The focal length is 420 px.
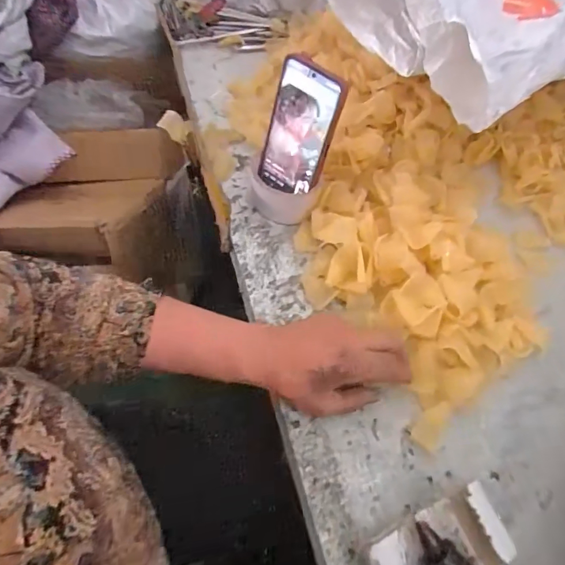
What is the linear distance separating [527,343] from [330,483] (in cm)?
23.5

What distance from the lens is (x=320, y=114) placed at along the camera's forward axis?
0.408m

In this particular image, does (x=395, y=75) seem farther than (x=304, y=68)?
Yes

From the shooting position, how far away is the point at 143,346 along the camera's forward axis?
0.371 metres

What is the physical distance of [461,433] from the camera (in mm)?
392

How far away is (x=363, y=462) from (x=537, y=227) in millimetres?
346

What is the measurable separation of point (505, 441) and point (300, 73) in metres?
0.396

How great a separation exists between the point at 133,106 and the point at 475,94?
1.850ft

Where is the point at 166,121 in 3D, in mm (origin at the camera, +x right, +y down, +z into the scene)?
(-147, -209, 532)

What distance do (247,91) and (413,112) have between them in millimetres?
244

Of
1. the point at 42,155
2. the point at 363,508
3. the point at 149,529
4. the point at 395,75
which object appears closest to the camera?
the point at 149,529

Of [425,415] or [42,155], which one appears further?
[42,155]

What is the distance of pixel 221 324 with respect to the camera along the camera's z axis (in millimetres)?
394

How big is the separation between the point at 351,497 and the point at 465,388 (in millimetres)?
138

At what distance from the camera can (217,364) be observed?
0.379 m

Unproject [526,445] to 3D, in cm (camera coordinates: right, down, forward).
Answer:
(22.3, 14.4, 39.4)

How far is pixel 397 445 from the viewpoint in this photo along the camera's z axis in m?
0.391

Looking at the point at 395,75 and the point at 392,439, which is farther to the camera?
the point at 395,75

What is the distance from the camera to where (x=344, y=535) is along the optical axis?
36.3cm

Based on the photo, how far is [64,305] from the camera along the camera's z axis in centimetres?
35.7

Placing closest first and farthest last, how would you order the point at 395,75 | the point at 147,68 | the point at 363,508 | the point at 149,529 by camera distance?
the point at 149,529 → the point at 363,508 → the point at 395,75 → the point at 147,68

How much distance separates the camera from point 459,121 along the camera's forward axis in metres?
0.460

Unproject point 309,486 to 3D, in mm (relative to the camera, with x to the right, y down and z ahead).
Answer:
(25, 160, 376)
